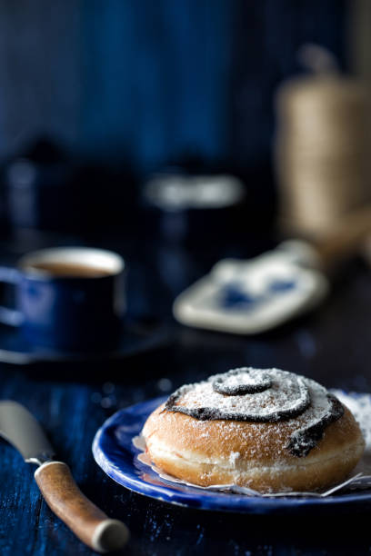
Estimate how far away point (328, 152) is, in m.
1.584
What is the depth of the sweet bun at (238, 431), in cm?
70.9
